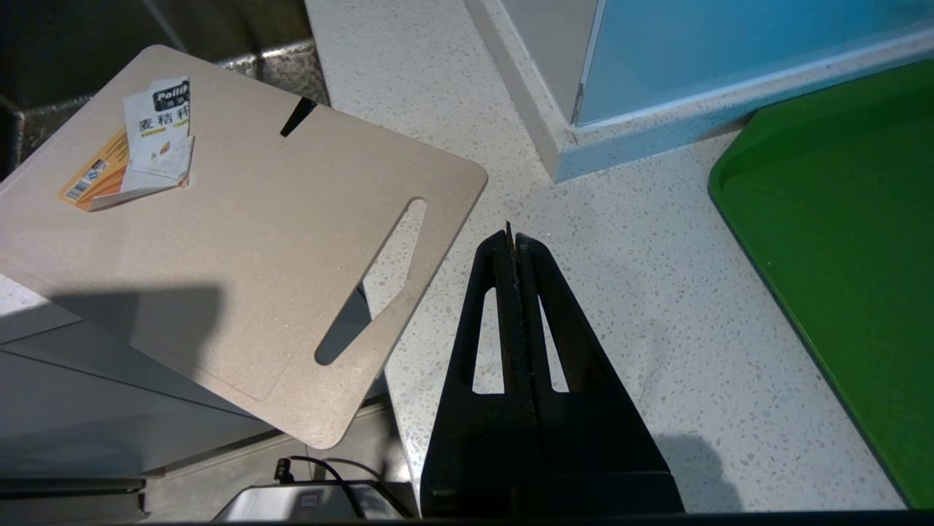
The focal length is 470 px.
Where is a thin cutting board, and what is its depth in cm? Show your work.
Position in the image: (215, 269)
Edge pixels: (148, 354), (293, 95)
Size in pixels = √((293 − 148)² + (354 − 95)²) = 297 px
Physical size ≈ 24.9 cm
Depth = focal length × physical size ÷ size in pixels = 470 × 24.9 ÷ 297 = 39.4 cm
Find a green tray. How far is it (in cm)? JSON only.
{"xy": [821, 176], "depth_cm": 37.6}
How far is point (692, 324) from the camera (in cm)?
32.5
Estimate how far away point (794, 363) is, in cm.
30.9
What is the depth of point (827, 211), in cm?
36.1
